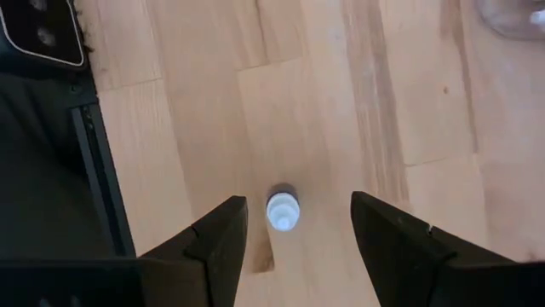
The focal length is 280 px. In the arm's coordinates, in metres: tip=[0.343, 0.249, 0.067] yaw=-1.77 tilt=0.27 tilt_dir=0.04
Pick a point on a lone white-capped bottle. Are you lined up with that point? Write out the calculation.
Lone white-capped bottle: pixel (283, 211)
Going straight down, the gripper lands at: (297, 174)
Gap right in the image ≈ -0.008 m
Gap up in the image ≈ -0.015 m
Image right, in the arm's axes = (cos(yaw), sin(yaw)) = (cos(-1.77), sin(-1.77)) = (-0.198, -0.980)
Image up, in the arm's axes = (-sin(yaw), cos(yaw)) = (0.980, -0.198)
Move = gap right · image right + gap up · image up = -0.008 · (-0.198, -0.980) + (-0.015) · (0.980, -0.198) = (-0.013, 0.011) m
Goal = tip + move = (0.343, 0.249) + (-0.013, 0.011) = (0.330, 0.260) m
Length of the move = √((-0.013)² + 0.011²) = 0.017 m
Lined up (within 0.02 m)? 0.017 < 0.02, so yes
